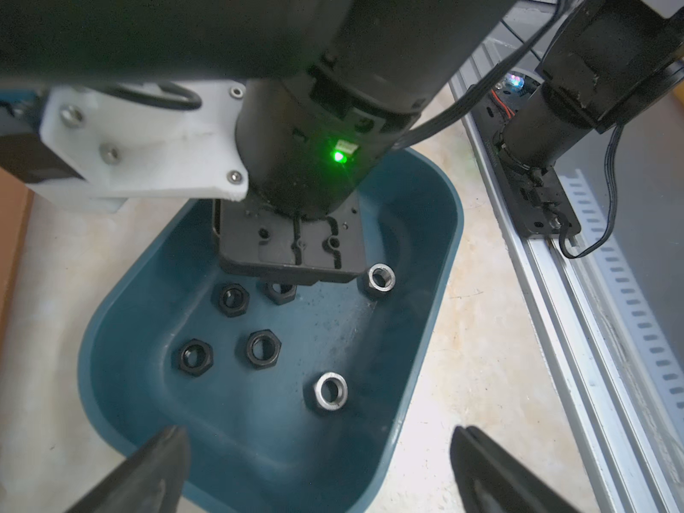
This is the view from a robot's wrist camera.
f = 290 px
sideways offset the storage box near x=245, y=426 vs gripper
Reply in plain English.
It's 4.3 centimeters to the left.

Give the along-axis distance from the fingertip plane to the storage box near x=245, y=426. Reply in plain English.
Close to 6.5 centimeters.

